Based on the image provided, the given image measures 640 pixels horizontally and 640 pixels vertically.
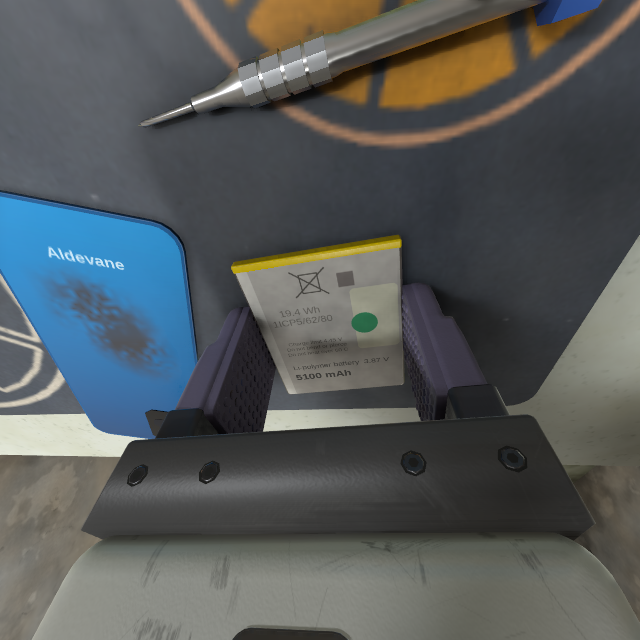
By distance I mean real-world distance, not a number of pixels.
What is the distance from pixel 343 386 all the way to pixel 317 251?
7.7cm

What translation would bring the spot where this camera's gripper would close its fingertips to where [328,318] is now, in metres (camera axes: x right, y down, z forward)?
(-0.002, -0.005, -0.009)

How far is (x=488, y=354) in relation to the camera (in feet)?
0.452

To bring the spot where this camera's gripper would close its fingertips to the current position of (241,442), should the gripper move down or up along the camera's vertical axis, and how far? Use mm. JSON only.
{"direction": "down", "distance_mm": 24}

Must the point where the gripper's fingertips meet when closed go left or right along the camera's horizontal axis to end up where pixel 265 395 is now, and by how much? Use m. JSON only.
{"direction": "left", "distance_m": 0.029}

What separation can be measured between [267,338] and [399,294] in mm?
60

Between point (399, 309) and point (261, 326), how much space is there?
0.192 feet

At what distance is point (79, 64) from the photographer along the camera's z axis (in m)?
0.075

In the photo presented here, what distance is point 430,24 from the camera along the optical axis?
62 millimetres

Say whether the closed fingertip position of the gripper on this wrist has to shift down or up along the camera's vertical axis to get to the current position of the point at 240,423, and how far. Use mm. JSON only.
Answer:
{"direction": "down", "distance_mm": 31}

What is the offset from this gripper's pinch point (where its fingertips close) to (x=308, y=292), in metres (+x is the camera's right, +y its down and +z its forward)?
(-0.010, -0.015, -0.018)

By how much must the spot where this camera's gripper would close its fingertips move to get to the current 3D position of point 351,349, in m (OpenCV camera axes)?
(0.009, 0.009, 0.002)

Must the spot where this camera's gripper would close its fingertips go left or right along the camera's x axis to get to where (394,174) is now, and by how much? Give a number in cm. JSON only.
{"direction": "right", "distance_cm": 1.8}

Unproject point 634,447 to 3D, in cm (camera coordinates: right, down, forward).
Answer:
(20.5, 8.3, 19.0)

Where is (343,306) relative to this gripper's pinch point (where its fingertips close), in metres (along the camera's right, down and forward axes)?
(0.004, -0.009, -0.014)

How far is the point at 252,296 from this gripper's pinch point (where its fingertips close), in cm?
3.8

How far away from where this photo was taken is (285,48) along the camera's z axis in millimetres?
67

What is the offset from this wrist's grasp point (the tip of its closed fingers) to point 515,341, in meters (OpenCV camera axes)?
(0.083, 0.006, 0.000)

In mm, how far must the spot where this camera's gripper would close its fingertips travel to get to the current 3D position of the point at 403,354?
35

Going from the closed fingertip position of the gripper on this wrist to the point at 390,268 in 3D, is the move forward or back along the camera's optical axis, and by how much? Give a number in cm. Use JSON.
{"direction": "back", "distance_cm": 2.6}
